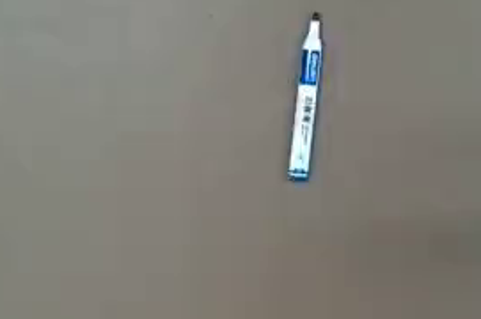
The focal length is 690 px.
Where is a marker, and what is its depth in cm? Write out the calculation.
Position in the image: (313, 45)
Edge pixels: (298, 180), (316, 13)
Apparent span = √((316 - 298)² + (180 - 13)²) = 168 px
Real span ≈ 13.6 cm
Depth = focal length · real span / apparent span = 690 · 13.6 / 168 = 55.9 cm
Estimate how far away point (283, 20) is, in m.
0.56
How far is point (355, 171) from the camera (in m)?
0.57
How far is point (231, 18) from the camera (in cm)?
56.2
